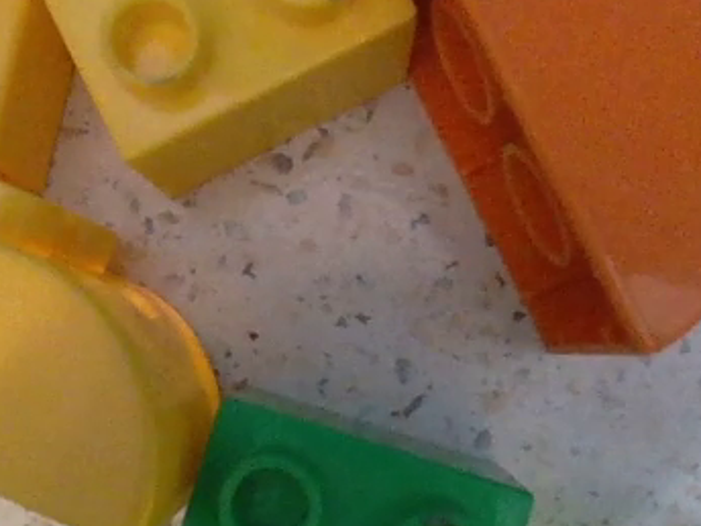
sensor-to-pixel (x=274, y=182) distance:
3.8 inches.
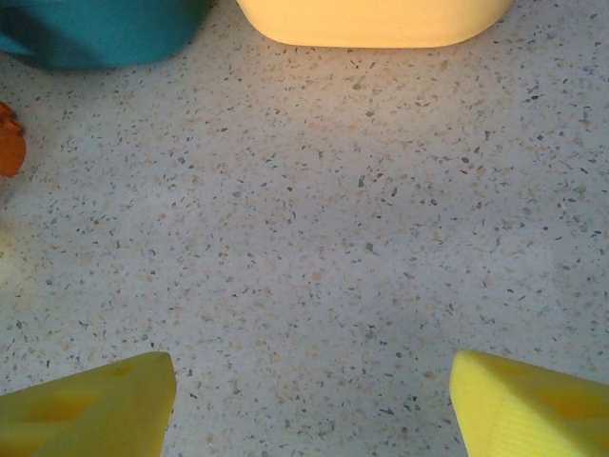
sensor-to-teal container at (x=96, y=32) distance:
7.3 inches.
